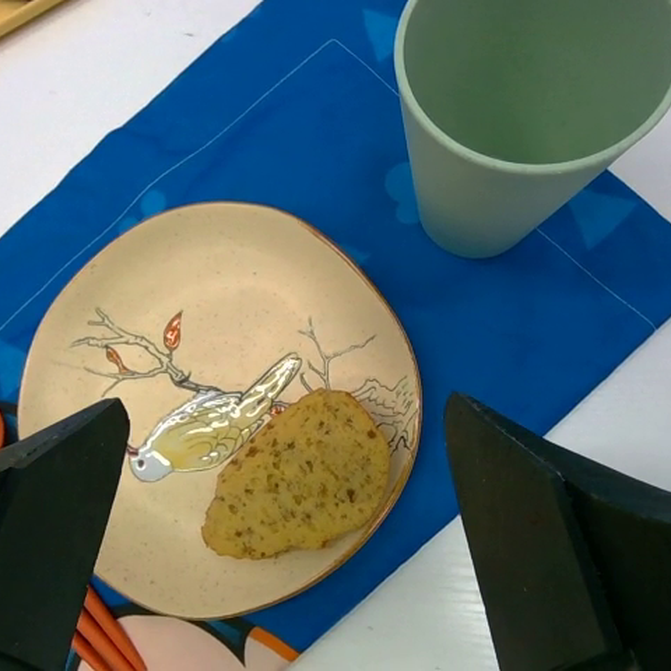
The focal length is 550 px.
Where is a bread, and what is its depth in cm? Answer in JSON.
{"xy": [305, 482], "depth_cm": 25.3}
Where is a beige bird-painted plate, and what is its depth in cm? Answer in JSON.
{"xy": [221, 311], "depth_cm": 29.2}
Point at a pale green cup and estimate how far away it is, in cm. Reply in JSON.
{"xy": [526, 94], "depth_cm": 24.2}
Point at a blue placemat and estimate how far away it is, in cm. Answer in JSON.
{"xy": [283, 118], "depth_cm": 31.3}
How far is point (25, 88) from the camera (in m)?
0.349
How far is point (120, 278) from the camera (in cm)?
29.4
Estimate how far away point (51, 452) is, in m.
0.106
